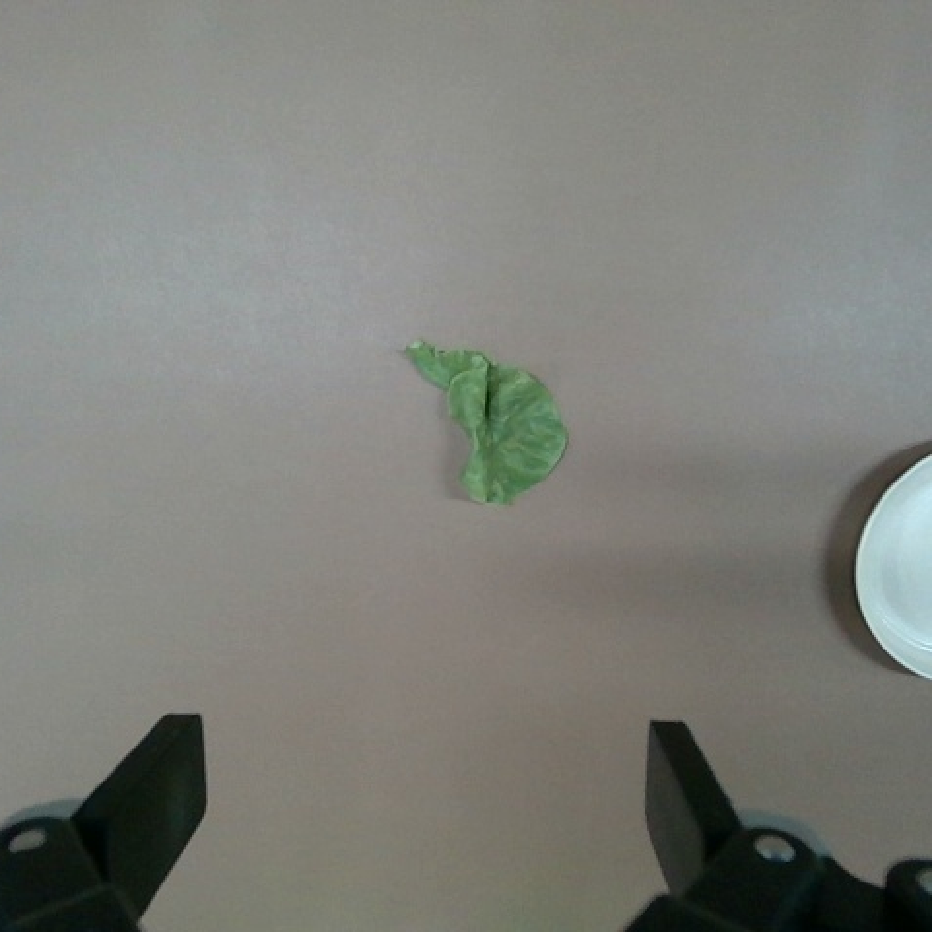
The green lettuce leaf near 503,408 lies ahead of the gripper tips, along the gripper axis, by 16.9 in.
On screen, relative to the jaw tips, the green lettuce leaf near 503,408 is higher.
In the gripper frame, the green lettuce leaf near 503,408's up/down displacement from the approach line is 3.0 in up.
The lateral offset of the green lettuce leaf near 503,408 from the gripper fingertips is 1.3 in right.
